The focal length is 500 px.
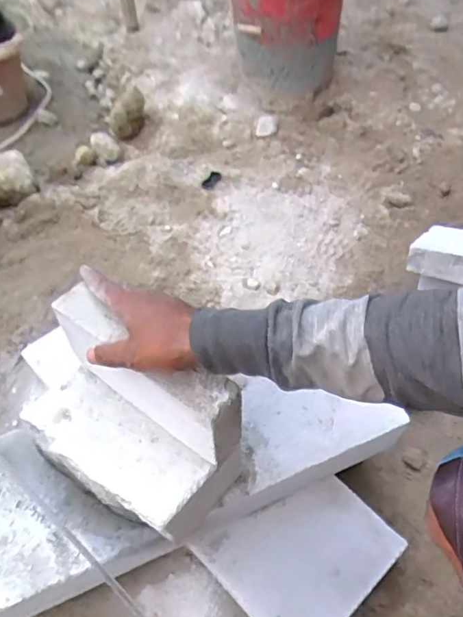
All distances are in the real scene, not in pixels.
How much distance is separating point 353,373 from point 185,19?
1742 millimetres

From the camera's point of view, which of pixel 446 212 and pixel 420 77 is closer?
pixel 446 212

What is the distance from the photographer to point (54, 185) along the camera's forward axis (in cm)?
131.1

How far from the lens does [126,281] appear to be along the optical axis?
1000 millimetres

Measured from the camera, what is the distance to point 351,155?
4.098 feet

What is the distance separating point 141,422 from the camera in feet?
1.70

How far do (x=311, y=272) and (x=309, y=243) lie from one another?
0.282 ft

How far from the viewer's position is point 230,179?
1.23 meters

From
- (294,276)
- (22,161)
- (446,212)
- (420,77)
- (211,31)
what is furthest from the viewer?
(211,31)

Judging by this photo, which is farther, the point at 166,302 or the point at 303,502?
the point at 303,502

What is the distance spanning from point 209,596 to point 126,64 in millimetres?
1574

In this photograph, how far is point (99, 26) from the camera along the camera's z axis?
196.9 centimetres

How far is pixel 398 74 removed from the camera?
4.977 feet

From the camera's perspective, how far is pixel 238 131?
4.533ft

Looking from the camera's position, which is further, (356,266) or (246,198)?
(246,198)

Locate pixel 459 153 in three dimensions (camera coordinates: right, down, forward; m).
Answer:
(0.557, -0.371, 1.217)

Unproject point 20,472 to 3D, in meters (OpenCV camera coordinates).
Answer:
(-0.244, 0.195, 0.593)

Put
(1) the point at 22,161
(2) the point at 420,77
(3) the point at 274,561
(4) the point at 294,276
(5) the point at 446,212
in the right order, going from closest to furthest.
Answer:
(3) the point at 274,561 → (4) the point at 294,276 → (5) the point at 446,212 → (1) the point at 22,161 → (2) the point at 420,77

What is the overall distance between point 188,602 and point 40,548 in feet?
0.70

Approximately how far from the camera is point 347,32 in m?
1.69

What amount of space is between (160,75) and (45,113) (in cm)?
34.5

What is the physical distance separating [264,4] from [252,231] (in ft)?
1.93

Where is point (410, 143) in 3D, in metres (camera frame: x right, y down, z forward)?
(0.448, -0.401, 1.257)
